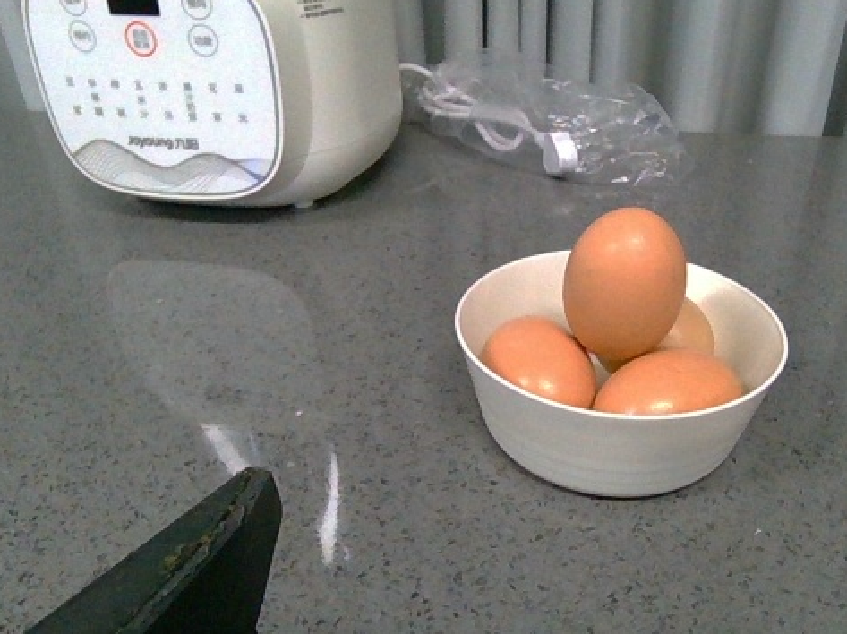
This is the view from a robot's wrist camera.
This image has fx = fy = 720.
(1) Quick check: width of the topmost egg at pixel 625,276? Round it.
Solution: 4 cm
